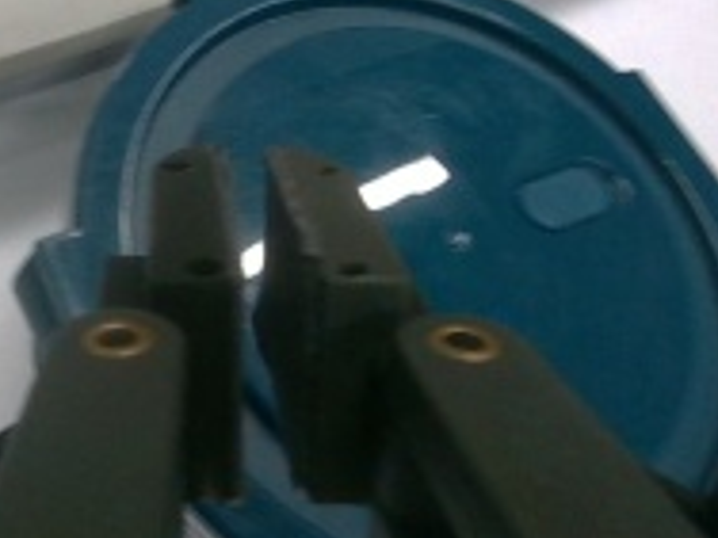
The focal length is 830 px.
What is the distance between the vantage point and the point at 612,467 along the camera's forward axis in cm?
6.6

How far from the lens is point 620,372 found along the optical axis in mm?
173

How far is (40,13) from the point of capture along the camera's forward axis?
0.711 ft

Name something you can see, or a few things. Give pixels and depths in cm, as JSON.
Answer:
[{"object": "lid", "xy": [502, 276], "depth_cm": 17.2}]

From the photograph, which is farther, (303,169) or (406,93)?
(406,93)

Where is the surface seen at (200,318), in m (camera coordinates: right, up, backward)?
(-0.016, -0.005, -0.082)

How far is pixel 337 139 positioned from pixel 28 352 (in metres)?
0.091

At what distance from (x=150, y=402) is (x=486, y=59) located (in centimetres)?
15.0

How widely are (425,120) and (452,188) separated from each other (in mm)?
17

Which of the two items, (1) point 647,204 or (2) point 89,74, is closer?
(1) point 647,204

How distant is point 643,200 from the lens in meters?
0.195

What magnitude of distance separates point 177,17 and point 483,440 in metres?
0.130

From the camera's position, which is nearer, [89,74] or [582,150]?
[582,150]

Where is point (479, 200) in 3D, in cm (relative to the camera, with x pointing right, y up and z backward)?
(2.4, 1.4, -17.8)

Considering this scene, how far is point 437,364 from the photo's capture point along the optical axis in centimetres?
7.7

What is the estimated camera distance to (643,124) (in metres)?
0.205

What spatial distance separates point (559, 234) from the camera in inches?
7.16

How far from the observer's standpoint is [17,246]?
201mm
